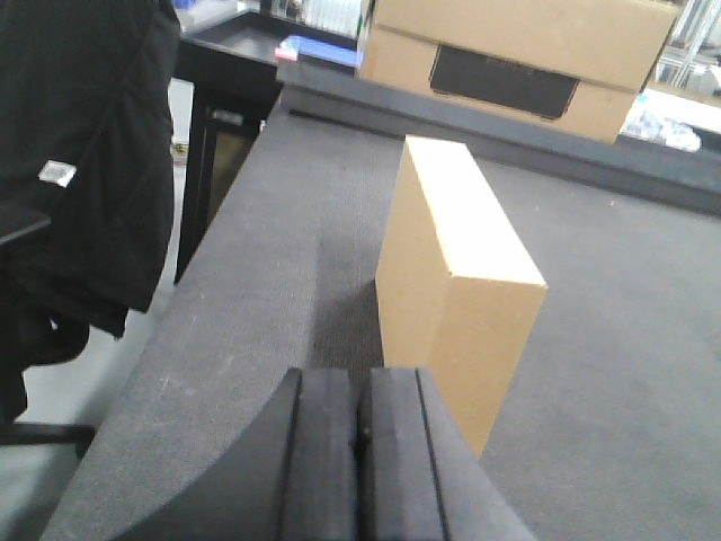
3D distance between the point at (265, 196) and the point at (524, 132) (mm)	496
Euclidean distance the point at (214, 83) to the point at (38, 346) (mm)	712
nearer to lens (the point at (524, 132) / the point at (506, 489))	point at (506, 489)
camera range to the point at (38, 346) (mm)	954
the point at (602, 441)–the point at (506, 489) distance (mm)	110
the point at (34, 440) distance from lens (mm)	1144
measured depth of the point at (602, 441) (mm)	429
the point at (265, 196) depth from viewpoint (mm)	667
